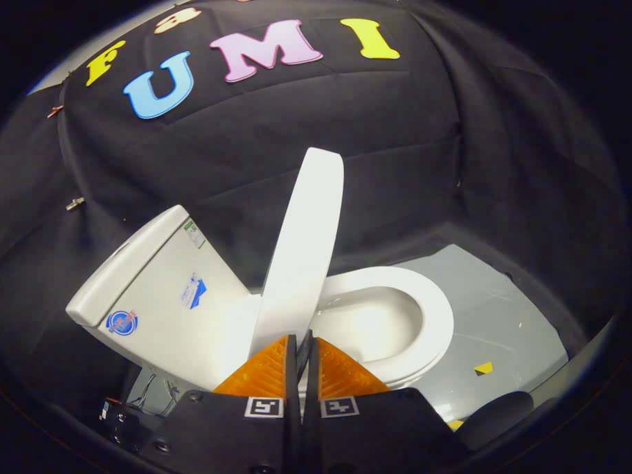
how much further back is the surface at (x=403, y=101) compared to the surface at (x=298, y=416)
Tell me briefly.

My estimate is 62.0 cm.

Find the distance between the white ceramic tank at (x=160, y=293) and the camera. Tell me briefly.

Its depth is about 31.2 cm.

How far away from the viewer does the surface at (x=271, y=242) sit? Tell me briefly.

Its depth is about 103.1 cm.

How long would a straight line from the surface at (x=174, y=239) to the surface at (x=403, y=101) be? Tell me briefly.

~91.8 cm

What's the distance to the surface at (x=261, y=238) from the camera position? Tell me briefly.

101.3 cm from the camera.

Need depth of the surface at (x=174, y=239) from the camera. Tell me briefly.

About 39.9 cm.

